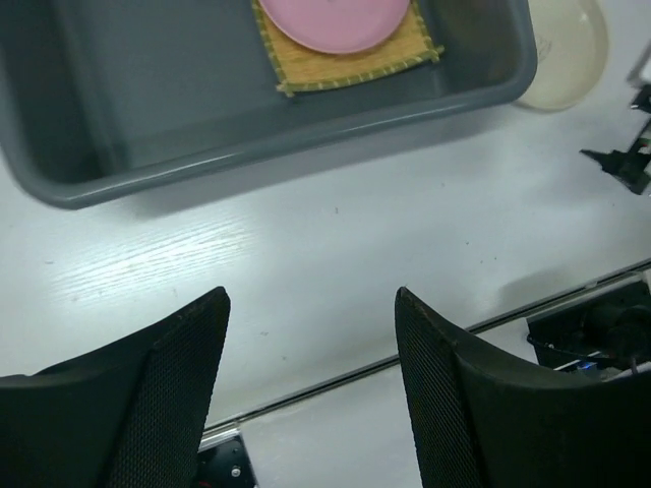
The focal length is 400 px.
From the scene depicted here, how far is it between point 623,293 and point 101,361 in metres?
0.680

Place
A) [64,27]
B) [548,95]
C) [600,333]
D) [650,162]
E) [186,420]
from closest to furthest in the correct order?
[186,420] < [650,162] < [64,27] < [600,333] < [548,95]

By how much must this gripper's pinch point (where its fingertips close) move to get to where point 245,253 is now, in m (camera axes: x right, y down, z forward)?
(-0.093, -0.009, 0.346)

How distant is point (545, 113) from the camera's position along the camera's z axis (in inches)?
22.35

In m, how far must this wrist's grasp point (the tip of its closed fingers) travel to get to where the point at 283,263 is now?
0.356

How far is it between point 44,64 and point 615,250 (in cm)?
75.7

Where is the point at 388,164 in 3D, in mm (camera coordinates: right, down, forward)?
(82, -110, 527)

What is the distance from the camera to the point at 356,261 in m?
0.517

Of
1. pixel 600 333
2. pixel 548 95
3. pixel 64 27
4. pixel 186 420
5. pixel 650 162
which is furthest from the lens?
pixel 548 95

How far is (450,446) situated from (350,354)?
44.3 centimetres

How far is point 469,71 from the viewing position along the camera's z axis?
47.8 cm

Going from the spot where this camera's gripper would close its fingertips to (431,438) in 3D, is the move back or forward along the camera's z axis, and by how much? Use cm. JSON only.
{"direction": "back", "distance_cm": 5.5}

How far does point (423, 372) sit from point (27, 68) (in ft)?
1.469

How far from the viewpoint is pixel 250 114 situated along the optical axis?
1.629 ft

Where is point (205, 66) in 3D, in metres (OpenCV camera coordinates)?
(-0.147, -0.223, 0.489)

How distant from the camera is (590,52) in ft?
1.894

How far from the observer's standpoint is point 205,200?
1.604ft

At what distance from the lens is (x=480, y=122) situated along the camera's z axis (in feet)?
1.805

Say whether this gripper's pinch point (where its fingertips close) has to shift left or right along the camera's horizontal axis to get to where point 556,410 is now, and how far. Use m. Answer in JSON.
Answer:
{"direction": "right", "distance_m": 0.033}

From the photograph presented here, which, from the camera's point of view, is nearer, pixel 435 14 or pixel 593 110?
pixel 435 14

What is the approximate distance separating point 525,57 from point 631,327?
1.075ft

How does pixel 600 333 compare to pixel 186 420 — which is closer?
pixel 186 420

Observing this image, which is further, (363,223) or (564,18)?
(564,18)

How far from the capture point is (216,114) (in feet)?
1.610

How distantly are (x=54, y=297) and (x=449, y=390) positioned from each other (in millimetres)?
511

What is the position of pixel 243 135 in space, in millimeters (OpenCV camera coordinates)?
(-102, -139, 495)

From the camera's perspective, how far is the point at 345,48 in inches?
19.20
